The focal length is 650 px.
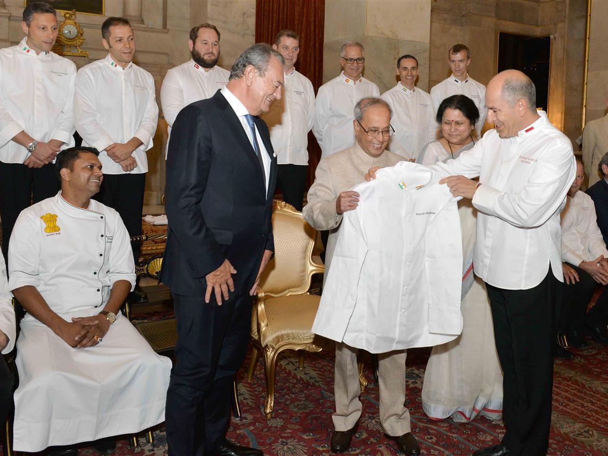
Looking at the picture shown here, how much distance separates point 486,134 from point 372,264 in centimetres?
84

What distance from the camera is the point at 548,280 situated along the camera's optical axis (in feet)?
9.10

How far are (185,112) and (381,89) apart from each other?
4274 millimetres

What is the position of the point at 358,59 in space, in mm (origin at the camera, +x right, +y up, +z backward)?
(459, 1408, -5400)

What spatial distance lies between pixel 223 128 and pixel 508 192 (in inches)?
48.5

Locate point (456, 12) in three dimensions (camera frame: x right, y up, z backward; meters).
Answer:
(2.76, 3.90, -11.71)

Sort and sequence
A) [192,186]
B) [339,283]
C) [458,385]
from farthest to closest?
[458,385], [339,283], [192,186]

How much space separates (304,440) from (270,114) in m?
2.93

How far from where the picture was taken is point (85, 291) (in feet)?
10.3

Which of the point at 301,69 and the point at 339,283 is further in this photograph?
the point at 301,69

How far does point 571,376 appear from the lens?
4263 millimetres

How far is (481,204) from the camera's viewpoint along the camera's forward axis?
2.73m

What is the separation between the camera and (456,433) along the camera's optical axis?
3320 mm

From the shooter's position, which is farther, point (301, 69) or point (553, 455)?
point (301, 69)

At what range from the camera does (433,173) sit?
9.67 ft

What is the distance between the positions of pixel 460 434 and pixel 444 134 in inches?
62.8

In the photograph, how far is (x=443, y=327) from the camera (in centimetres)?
297

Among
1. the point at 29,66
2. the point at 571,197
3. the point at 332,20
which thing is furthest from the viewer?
the point at 332,20

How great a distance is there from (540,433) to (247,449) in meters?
1.30

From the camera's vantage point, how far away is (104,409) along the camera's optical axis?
2.79 meters

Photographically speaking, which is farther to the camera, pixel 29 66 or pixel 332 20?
pixel 332 20

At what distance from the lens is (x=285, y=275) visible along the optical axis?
13.1 ft

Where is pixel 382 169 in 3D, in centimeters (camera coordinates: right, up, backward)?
(35, 26, -286)
